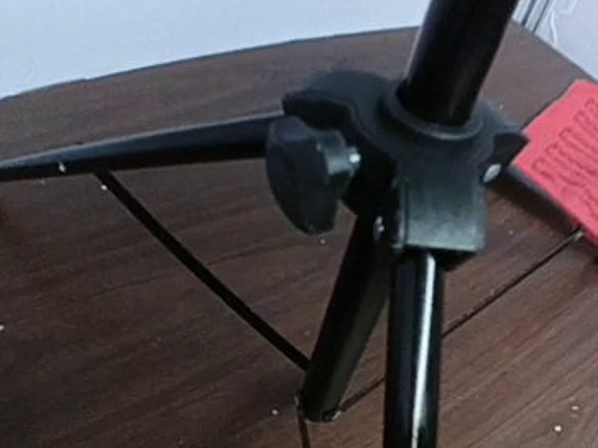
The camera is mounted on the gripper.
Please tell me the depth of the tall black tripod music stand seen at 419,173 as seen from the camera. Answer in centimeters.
Roughly 12.0 centimeters.
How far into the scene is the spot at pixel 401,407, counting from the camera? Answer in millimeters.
The depth is 112 millimeters.
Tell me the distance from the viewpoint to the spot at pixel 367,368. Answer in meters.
It's 0.304 meters away.
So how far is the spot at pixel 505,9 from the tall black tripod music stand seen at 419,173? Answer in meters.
roughly 0.041 meters
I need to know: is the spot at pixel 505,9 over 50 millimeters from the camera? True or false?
true
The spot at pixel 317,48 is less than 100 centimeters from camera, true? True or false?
true
